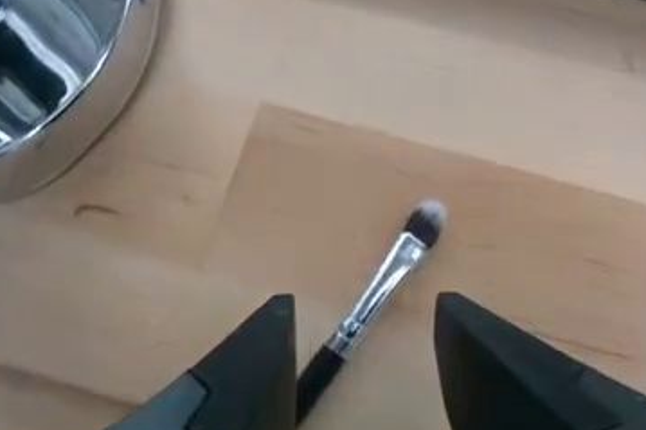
> how much to move the arm left or right and up or down so it lines up with the dark handle at (326, 364)
Use centimetres.
left by 1 centimetre / down by 1 centimetre
> Teleop question: on the wrist feed, do I drive up or down to aim at the makeup brush at (425, 222)?
up
> How much reach is still needed along the approach axis to get level with the makeup brush at (425, 222)? Use centimetres.
2 centimetres
> How far should the hand move laterally to line up with the makeup brush at (425, 222)? Use centimetres.
right by 1 centimetre
